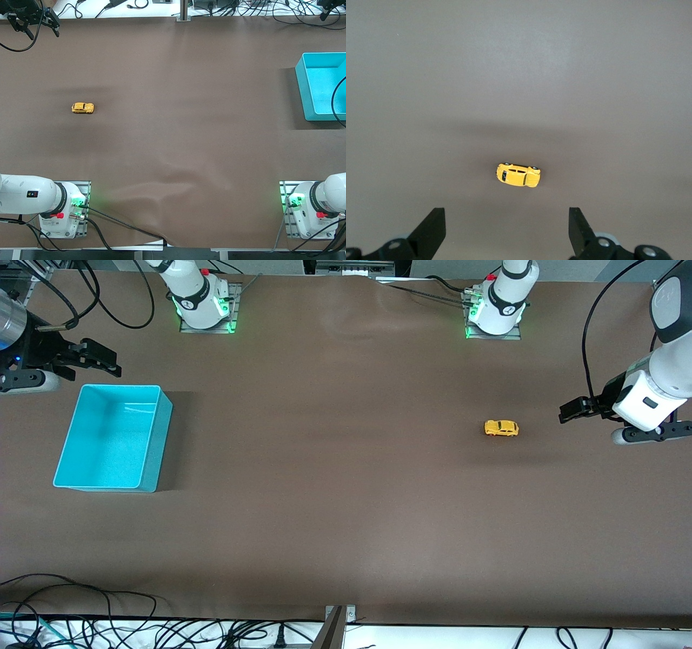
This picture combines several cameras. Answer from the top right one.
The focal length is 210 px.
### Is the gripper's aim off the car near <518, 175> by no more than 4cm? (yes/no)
No

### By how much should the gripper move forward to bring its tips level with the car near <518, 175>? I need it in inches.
12.5in

